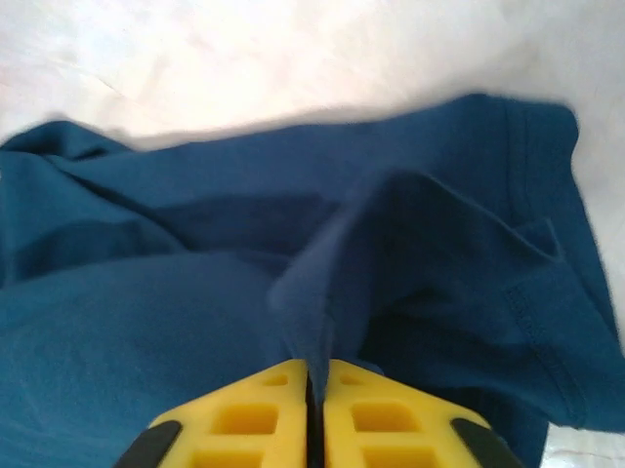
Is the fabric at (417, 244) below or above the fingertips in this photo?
above
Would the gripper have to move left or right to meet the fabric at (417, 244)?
right
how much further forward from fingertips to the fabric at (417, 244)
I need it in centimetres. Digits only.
6.8
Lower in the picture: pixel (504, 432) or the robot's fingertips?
pixel (504, 432)
